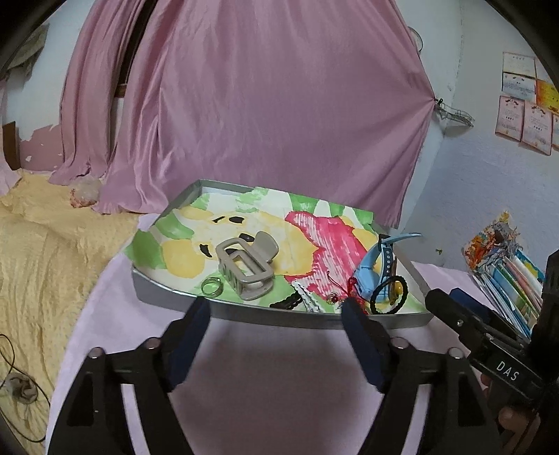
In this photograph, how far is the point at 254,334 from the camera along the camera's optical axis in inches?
6.77

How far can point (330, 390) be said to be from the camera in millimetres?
140

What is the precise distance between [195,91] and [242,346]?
37.04 inches

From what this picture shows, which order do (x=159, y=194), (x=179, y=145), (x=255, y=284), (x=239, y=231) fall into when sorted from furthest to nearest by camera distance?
(x=179, y=145) > (x=159, y=194) > (x=239, y=231) > (x=255, y=284)

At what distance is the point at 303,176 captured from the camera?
0.982 metres

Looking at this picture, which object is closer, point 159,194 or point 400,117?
point 159,194

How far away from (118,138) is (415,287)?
1197 mm

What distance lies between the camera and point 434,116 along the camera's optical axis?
35.81 inches

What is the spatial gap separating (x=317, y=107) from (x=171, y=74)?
673 millimetres

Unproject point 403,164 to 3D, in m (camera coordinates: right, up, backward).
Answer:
(0.711, 0.448, -1.000)

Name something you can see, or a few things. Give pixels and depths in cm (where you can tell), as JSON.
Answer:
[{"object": "green ring", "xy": [211, 287]}, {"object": "tray", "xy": [168, 292], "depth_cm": 14.9}, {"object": "grey hair clip", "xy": [246, 268]}, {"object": "red cord charm", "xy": [351, 289]}]

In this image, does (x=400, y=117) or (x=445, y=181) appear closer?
(x=400, y=117)

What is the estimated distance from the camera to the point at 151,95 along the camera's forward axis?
2.072 ft

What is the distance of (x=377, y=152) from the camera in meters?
0.949

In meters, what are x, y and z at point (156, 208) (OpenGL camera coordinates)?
(-0.406, 0.121, -0.640)

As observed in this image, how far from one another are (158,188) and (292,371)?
73.0 cm

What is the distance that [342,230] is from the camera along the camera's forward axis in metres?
0.370

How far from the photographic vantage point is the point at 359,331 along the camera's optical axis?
0.087m
